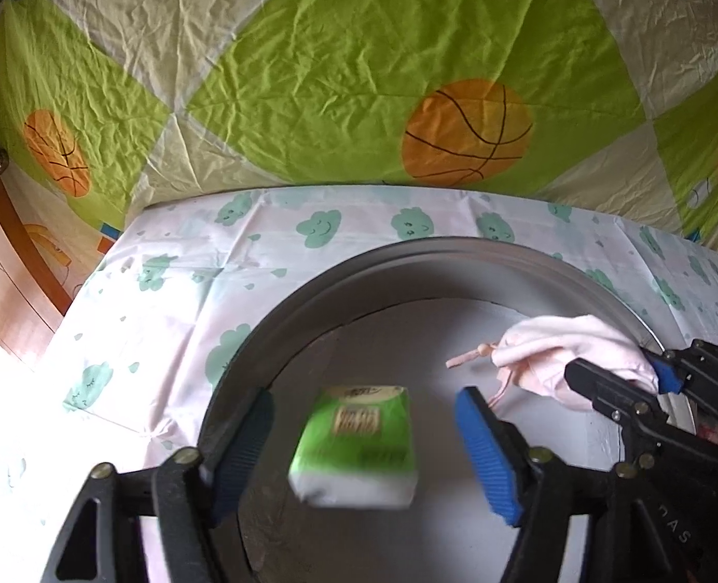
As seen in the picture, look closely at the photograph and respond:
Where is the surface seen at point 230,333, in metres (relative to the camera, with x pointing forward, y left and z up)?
(0.229, 0.099, -0.031)

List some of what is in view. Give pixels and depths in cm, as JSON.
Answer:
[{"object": "round grey tub", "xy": [289, 313], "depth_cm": 17.0}, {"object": "pouch", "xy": [574, 354], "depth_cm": 12.5}]

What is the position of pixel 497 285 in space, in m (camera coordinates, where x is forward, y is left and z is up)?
(0.215, -0.100, 0.005)

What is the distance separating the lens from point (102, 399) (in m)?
0.18

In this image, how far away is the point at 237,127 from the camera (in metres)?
0.29

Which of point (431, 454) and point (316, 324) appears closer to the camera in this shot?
point (431, 454)

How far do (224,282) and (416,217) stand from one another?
20.5cm

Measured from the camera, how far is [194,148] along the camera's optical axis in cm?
30.5

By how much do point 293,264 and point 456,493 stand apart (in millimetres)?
226

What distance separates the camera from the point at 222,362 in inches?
8.33

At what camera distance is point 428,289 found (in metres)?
0.23

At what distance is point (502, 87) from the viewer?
0.802ft

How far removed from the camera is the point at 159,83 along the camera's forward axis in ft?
0.77

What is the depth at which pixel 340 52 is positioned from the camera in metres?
0.23

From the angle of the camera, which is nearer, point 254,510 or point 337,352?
point 254,510

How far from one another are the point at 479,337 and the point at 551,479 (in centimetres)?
15.9

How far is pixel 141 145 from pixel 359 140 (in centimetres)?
26.5

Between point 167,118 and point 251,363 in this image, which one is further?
point 167,118
